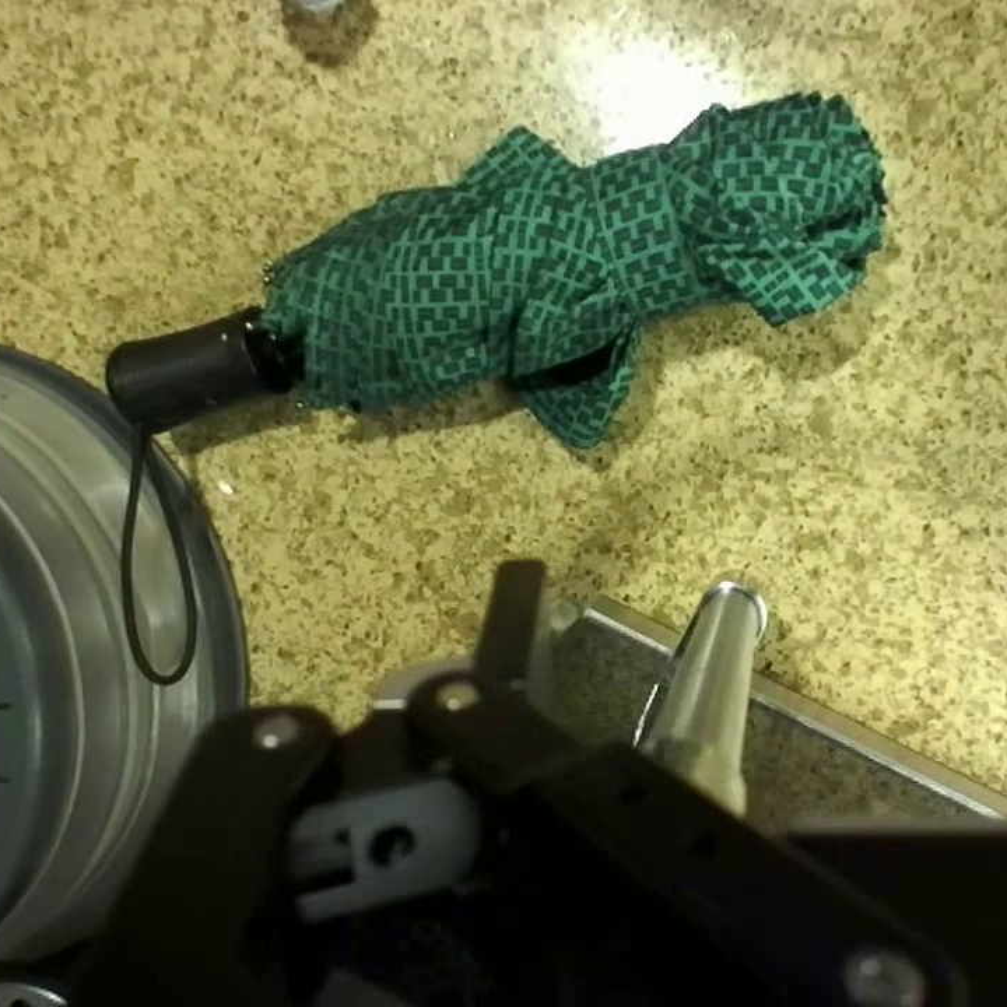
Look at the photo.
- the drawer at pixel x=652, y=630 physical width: not in the image
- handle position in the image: x=190, y=368
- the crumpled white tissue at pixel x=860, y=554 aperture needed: not in this picture
